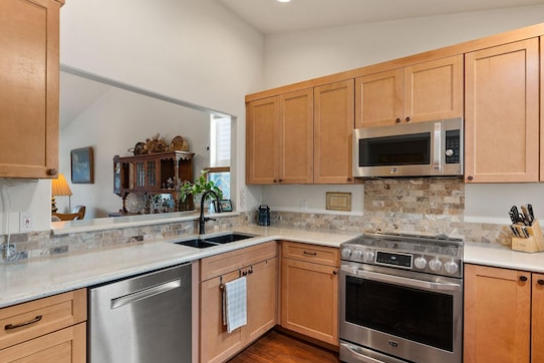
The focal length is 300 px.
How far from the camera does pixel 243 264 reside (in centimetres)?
231

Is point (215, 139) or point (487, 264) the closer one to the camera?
point (487, 264)

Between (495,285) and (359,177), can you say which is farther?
(359,177)

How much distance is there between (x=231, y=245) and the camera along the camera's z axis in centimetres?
222

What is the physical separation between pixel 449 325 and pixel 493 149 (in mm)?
1225

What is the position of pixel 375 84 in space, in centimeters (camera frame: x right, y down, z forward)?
(86, -81, 257)

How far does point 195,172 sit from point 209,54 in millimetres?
1389

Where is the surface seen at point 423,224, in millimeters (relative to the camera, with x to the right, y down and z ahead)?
(1304, 374, 2631)

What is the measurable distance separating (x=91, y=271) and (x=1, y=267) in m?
0.52

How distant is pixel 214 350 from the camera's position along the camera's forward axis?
2.04 m

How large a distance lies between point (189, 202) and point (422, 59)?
249 centimetres

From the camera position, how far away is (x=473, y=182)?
218cm

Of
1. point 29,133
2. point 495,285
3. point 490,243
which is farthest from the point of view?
point 490,243

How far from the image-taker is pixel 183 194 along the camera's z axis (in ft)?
9.88

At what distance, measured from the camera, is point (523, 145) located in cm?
205

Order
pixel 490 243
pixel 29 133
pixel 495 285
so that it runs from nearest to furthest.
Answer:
pixel 29 133 → pixel 495 285 → pixel 490 243

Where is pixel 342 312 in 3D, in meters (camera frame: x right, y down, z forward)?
(0.56, 1.04, 2.34)

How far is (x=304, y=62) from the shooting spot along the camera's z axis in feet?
11.1

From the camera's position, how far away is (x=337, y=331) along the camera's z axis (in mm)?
2382

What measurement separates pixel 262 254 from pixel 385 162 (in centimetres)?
127

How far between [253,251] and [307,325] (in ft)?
2.70

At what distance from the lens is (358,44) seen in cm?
307

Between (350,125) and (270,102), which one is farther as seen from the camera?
(270,102)
